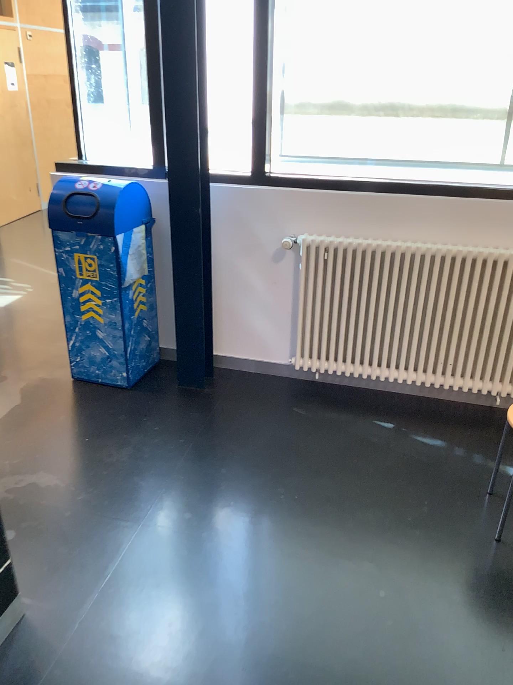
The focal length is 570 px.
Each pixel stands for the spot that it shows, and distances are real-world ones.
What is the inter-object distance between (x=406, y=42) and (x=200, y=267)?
1417 mm

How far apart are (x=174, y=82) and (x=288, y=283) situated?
1123 mm

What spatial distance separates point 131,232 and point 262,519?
62.6 inches

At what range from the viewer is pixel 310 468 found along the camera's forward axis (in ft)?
8.19

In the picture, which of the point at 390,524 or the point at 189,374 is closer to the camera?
the point at 390,524

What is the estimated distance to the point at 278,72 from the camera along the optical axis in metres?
2.80

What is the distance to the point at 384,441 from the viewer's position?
2.69 m

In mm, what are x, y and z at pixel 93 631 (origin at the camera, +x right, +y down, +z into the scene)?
(-495, 905, 1739)

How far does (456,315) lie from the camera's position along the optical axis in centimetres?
280

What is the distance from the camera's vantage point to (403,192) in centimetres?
272

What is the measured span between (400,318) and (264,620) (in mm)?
1642

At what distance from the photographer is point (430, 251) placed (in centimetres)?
275

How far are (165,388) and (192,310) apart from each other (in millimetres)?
481

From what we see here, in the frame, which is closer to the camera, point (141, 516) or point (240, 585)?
point (240, 585)

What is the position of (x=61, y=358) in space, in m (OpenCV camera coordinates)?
(-1.15, 0.14, 3.38)

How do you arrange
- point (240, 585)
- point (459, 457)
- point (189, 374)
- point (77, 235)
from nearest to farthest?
point (240, 585) → point (459, 457) → point (77, 235) → point (189, 374)

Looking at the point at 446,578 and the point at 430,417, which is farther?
the point at 430,417

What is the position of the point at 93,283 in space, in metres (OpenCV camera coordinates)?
(-0.82, -0.26, 2.87)

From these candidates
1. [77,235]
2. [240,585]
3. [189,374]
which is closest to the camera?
[240,585]

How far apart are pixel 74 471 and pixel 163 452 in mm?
385

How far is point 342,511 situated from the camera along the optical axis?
88.6 inches

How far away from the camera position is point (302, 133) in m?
2.92

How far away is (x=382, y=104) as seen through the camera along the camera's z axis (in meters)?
2.74
